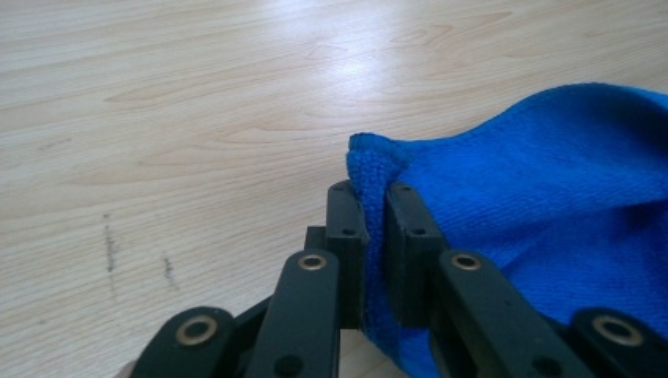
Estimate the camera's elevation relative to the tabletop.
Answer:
approx. 6 inches
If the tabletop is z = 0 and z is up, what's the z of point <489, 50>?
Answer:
approx. 0 inches
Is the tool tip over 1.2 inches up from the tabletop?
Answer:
yep
